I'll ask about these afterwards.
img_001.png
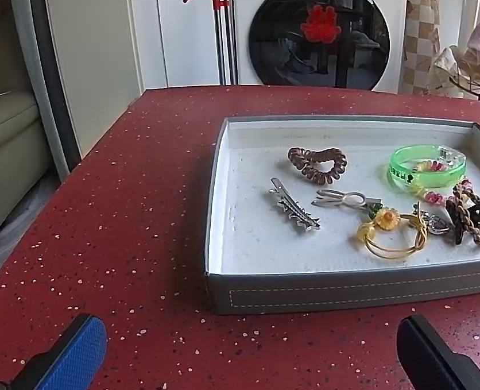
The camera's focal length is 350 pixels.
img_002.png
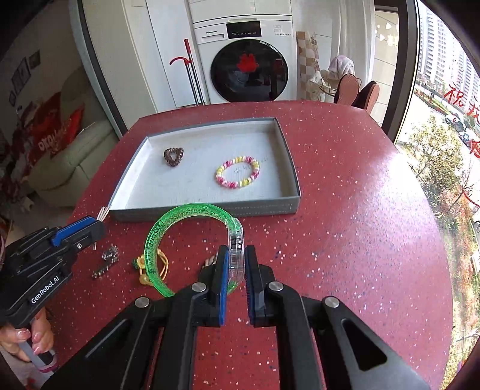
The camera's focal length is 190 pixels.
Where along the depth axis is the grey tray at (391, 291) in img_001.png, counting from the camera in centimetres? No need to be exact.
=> The camera sees the grey tray at (391, 291) in img_001.png at a depth of 19 cm.
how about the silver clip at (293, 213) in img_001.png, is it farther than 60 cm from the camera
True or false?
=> false
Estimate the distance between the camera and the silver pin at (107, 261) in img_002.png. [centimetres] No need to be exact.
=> From the lens, the silver pin at (107, 261) in img_002.png is about 23 cm away.
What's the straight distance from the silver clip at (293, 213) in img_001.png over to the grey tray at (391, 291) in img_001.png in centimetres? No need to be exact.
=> The real-world distance between the silver clip at (293, 213) in img_001.png and the grey tray at (391, 291) in img_001.png is approximately 10 cm.
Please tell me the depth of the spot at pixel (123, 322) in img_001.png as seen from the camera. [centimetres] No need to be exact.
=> Looking through the camera, the spot at pixel (123, 322) in img_001.png is about 21 cm away.
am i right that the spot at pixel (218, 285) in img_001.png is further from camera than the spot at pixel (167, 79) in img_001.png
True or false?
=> false
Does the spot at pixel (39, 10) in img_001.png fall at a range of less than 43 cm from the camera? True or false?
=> false
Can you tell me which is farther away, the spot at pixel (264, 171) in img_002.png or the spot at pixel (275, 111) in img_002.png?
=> Of the spot at pixel (264, 171) in img_002.png and the spot at pixel (275, 111) in img_002.png, the more distant from the viewpoint is the spot at pixel (275, 111) in img_002.png.
